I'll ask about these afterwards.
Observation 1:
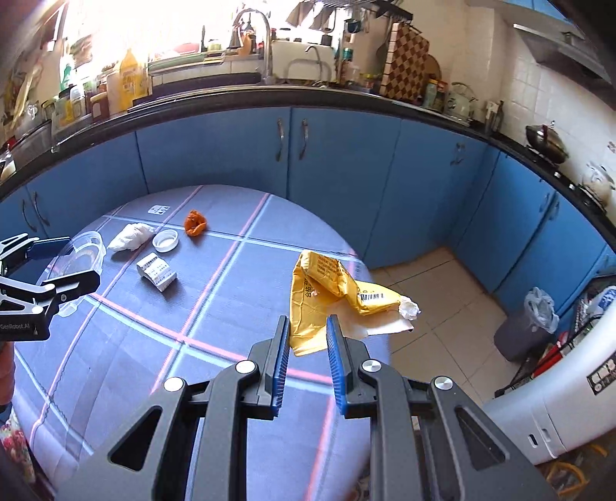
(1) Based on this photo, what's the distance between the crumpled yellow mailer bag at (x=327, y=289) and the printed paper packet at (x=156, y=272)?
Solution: 9.0 inches
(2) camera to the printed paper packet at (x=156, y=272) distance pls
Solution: 9.7 inches
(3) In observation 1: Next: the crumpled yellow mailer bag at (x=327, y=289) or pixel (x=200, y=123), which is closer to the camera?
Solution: the crumpled yellow mailer bag at (x=327, y=289)
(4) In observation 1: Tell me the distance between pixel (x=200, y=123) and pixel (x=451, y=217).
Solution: 49.5 inches
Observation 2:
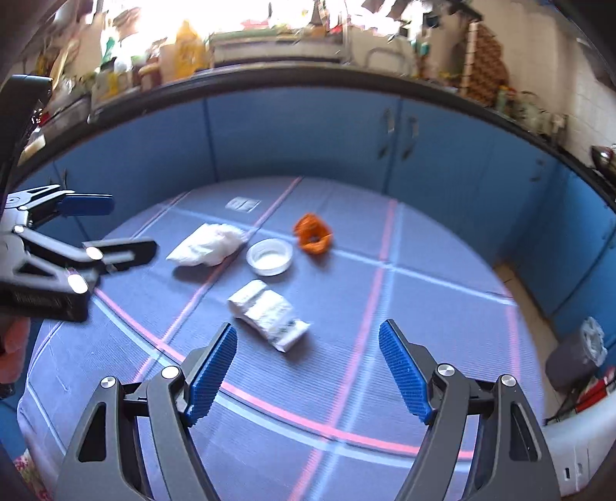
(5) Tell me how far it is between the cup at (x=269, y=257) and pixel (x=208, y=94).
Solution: 12.1 inches
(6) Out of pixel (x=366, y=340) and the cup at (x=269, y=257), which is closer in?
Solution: pixel (x=366, y=340)
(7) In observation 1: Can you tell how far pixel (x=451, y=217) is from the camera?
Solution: 44.5 inches
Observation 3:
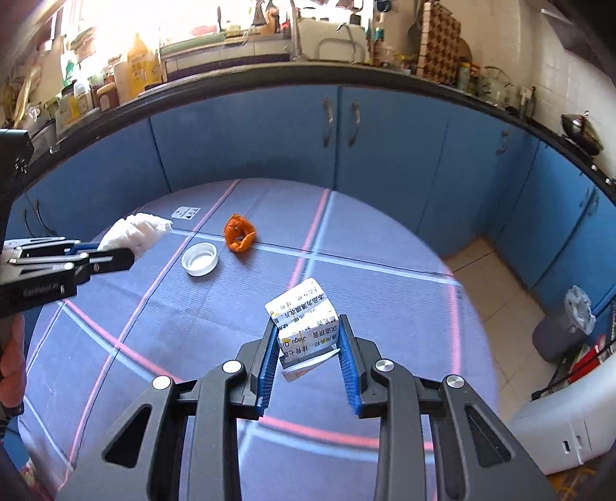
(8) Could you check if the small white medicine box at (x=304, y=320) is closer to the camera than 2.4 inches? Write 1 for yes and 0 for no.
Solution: 0
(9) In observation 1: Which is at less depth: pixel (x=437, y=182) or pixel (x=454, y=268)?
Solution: pixel (x=437, y=182)
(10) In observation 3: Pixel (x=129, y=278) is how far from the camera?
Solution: 8.9 inches
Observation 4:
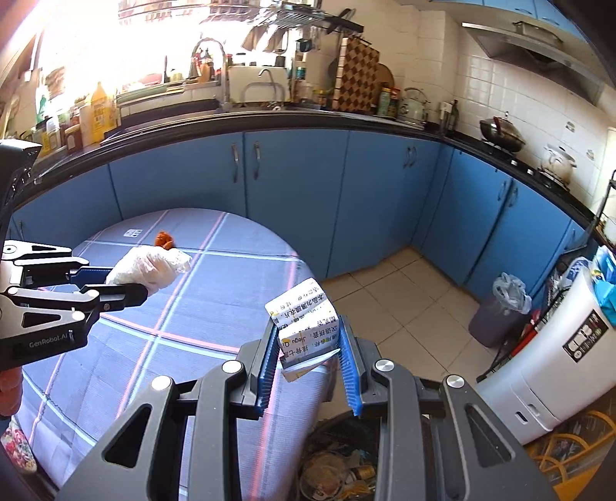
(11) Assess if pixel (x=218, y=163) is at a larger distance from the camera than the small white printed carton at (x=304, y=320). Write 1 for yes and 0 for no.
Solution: 1
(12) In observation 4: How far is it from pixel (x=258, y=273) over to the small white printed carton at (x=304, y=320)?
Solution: 9.4 inches
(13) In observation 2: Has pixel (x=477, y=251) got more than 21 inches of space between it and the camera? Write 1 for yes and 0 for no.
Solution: 1
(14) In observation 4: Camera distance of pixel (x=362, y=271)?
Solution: 50.3 inches
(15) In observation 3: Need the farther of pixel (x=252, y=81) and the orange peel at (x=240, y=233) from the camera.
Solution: pixel (x=252, y=81)
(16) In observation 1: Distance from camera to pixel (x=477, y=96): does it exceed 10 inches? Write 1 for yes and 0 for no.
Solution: 1
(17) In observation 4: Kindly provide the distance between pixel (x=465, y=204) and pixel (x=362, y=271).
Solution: 27.3 inches
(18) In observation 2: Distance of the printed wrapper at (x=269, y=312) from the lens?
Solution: 6.8 inches
